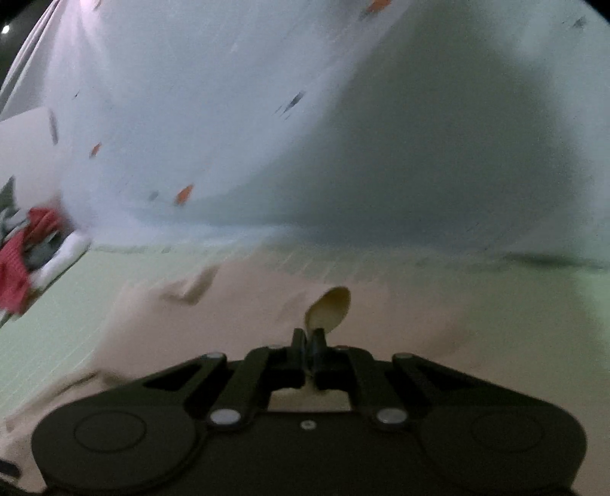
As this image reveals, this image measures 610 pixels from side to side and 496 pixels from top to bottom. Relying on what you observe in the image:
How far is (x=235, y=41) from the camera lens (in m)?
0.339

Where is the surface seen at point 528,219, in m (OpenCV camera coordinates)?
(0.325, -0.077, 0.323)

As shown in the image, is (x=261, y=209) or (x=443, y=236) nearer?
(x=443, y=236)

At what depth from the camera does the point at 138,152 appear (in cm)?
51.4

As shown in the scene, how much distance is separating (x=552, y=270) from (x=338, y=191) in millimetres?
340

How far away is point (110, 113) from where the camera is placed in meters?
0.496

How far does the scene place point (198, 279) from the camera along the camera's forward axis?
42.0cm

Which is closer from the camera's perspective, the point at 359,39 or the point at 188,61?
the point at 359,39

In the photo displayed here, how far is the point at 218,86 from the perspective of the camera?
39.0 centimetres

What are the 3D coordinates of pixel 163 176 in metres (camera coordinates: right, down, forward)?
(-0.308, -0.200, 0.516)

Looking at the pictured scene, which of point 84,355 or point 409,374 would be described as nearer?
point 409,374

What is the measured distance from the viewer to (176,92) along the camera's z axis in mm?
421

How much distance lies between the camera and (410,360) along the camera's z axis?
8.4 centimetres

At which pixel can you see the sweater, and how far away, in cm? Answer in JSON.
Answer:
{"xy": [419, 336], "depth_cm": 25.0}

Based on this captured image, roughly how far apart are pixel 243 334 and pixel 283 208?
0.243 meters

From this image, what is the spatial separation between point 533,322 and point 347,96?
366mm

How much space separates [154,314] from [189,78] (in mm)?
420

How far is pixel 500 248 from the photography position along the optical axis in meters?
0.350
